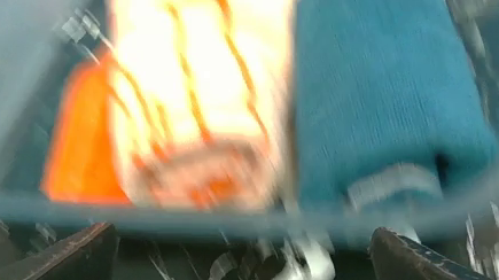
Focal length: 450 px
[request] How far in front of the end effector tip, along its axis, is the towel @ (392,132)? Give it in cm.
[reply] 4.4
[request] Would the gripper have to move left or right to meet the towel @ (392,132)?
[reply] right
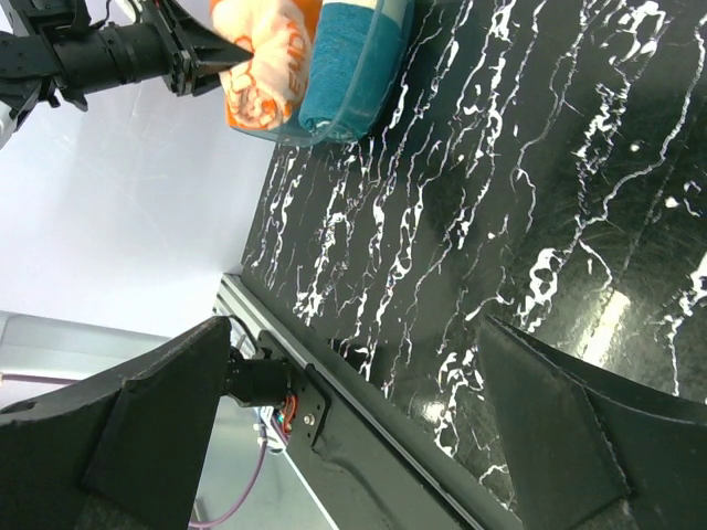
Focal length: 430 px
[request] How far in front of the end effector tip, along its axis, is the towel @ (345,19)? Give it in cm.
[reply] 43.5
[request] Would the gripper have to move left or right to meet the towel @ (345,19)?
[reply] left
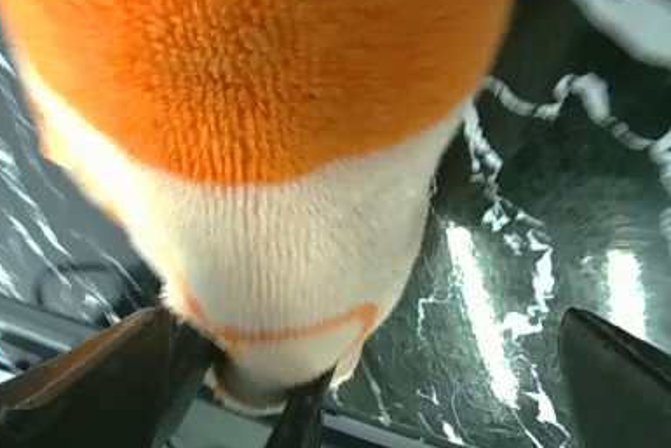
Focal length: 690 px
[request] Would the gripper have to move left or right to meet the towel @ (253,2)?
[reply] left
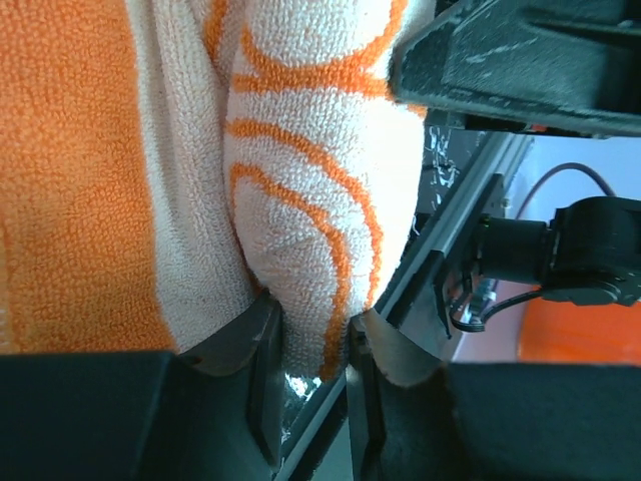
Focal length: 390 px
[request] Would the gripper have to move left or right to meet the towel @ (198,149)?
[reply] left
